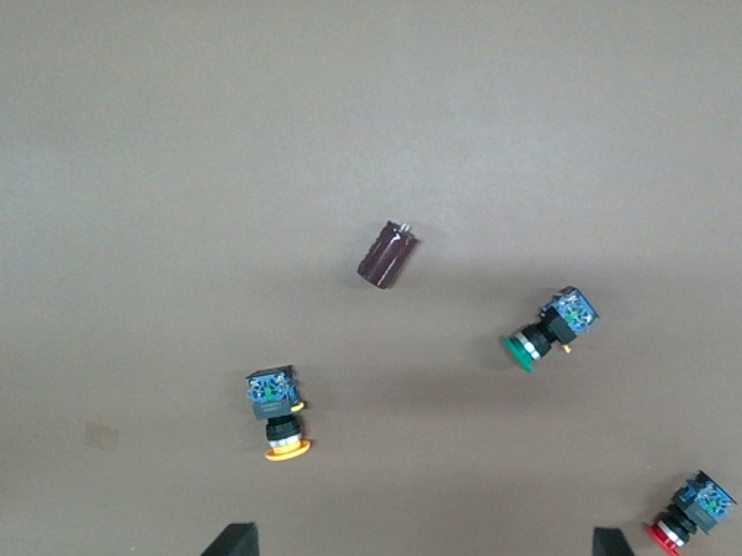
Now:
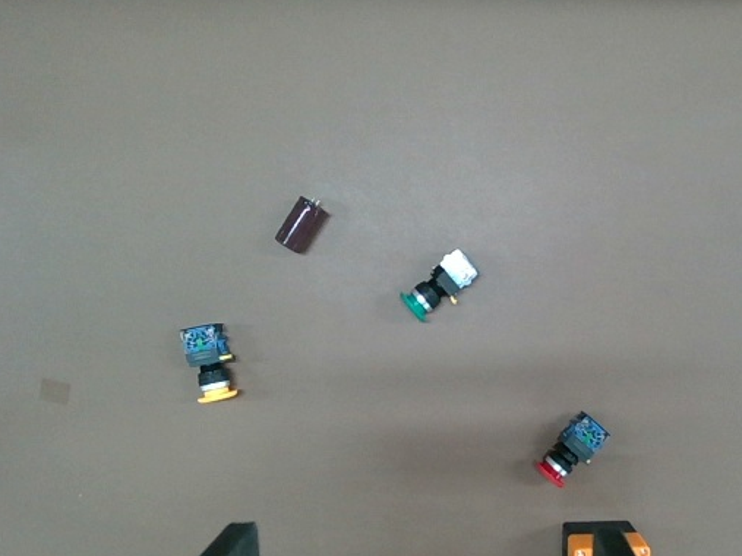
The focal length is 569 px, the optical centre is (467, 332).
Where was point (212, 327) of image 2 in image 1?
[282, 372]
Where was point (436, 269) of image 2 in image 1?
[548, 312]
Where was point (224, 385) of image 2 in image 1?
[296, 440]
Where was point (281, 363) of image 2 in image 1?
[360, 411]
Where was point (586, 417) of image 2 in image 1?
[709, 482]
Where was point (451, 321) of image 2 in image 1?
[560, 370]
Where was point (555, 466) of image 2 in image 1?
[670, 533]
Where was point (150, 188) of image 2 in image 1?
[206, 206]
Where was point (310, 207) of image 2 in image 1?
[400, 234]
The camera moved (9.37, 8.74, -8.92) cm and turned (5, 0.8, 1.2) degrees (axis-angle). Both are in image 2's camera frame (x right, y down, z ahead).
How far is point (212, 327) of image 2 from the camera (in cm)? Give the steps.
Match in image 1: (282, 372)
Lens distortion: small
Corrected for the turn = (282, 372) rotated by (-5, -0.8, -1.2) degrees = (273, 427)
Shift in y = 427 - 327 = 100 px
Pixels from centre = 427 - 332 = 95 px
Depth = (focal length * move down - pixels from centre * move ahead) / shift = (569 * 8.74 - 95 * (-8.92)) / 100 = (4973.06 - (-847.4)) / 100 = 5820.46 / 100 = 58.2 cm
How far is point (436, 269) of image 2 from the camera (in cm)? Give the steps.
Match in image 1: (548, 312)
Lens distortion: small
Corrected for the turn = (548, 312) rotated by (-5, -0.8, -1.2) degrees = (540, 360)
Shift in x = 540 - 436 = 104 px
Pixels from centre = 540 - 467 = 73 px
Depth = (focal length * move right - pixels from centre * move ahead) / shift = (569 * 9.37 - 73 * (-8.92)) / 104 = (5331.53 - (-651.16)) / 104 = 5982.69 / 104 = 57.5 cm
